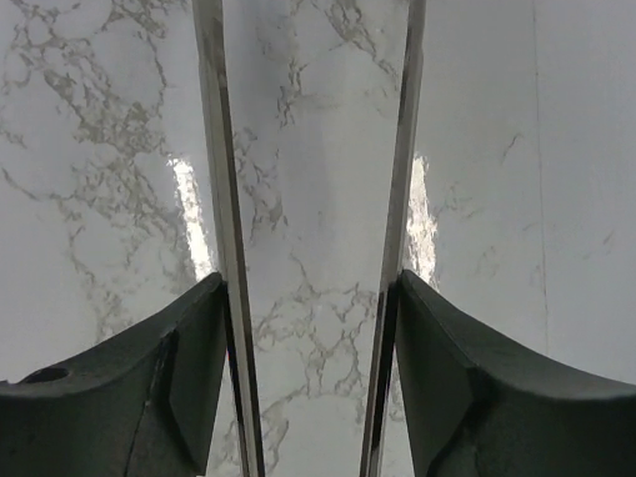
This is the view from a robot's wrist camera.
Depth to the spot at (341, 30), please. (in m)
0.182 m
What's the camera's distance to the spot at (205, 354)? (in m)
0.115 m
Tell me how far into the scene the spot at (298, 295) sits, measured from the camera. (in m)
0.211 m
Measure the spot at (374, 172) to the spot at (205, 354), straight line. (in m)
0.110 m
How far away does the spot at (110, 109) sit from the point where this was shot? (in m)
0.185 m
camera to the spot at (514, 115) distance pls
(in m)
0.195 m
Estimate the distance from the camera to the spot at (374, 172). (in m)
0.198 m
